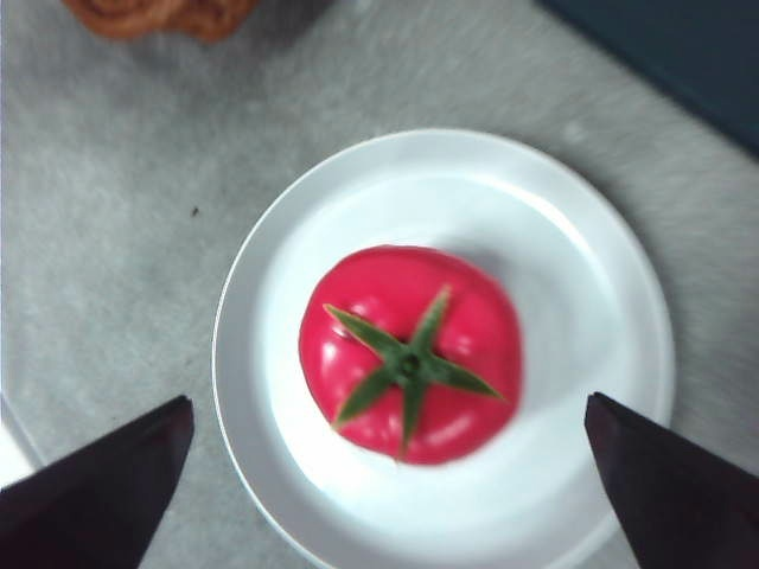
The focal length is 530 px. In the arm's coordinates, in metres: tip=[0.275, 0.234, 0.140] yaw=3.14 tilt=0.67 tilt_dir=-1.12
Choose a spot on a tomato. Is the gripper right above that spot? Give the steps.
Tomato: pixel (412, 353)
Where the gripper would land: (440, 409)
Gap right in the picture ≈ -0.006 m
Gap up in the picture ≈ 0.016 m
Picture right, in the arm's axes = (cos(yaw), sin(yaw)) = (cos(3.14), sin(3.14)) = (-1.000, 0.002)
Picture up, in the arm's axes = (-sin(yaw), cos(yaw)) = (-0.002, -1.000)
Move = gap right · picture right + gap up · picture up = -0.006 · (-1.000, 0.002) + 0.016 · (-0.002, -1.000) = (0.006, -0.016) m
Goal = tip + move = (0.275, 0.234) + (0.006, -0.016) = (0.281, 0.218) m
Length of the move = √(0.006² + (-0.016)²) = 0.017 m
Lined up (within 0.02 m)? 0.017 < 0.02, so yes
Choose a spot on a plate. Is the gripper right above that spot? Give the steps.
Plate: pixel (243, 308)
Where the gripper would land: (440, 409)
Gap right in the picture ≈ -0.102 m
Gap up in the picture ≈ 0.043 m
Picture right, in the arm's axes = (cos(yaw), sin(yaw)) = (cos(3.14), sin(3.14)) = (-1.000, 0.002)
Picture up, in the arm's axes = (-sin(yaw), cos(yaw)) = (-0.002, -1.000)
Move = gap right · picture right + gap up · picture up = -0.102 · (-1.000, 0.002) + 0.043 · (-0.002, -1.000) = (0.102, -0.043) m
Goal = tip + move = (0.275, 0.234) + (0.102, -0.043) = (0.377, 0.191) m
Length of the move = √(0.102² + (-0.043)²) = 0.111 m
Lined up (within 0.02 m)? 0.111 ≥ 0.02, so no
